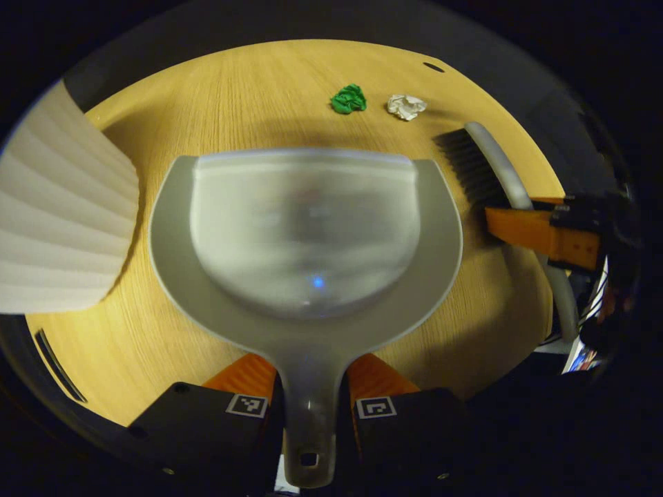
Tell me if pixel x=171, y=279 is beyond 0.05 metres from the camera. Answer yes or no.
yes
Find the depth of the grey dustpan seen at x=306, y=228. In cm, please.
Roughly 16.0 centimetres.
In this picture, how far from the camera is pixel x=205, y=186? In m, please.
Depth: 0.150 metres.
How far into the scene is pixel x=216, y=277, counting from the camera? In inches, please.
Pixel x=216, y=277 sits about 5.6 inches away.
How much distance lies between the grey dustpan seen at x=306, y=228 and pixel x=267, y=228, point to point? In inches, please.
~1.1 inches
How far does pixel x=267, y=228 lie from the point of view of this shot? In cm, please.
15.6 centimetres from the camera.
